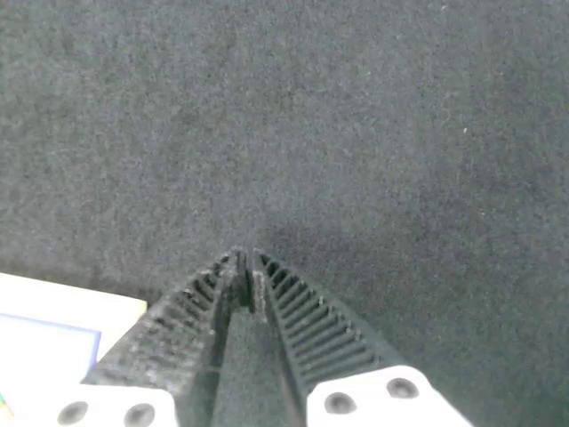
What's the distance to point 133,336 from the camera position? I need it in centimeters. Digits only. 8.9
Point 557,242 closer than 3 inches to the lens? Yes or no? no
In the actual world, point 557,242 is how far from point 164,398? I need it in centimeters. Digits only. 14.3
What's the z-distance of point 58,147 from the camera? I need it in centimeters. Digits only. 14.4
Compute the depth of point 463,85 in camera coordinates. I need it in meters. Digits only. 0.151
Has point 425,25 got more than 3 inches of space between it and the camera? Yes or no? yes
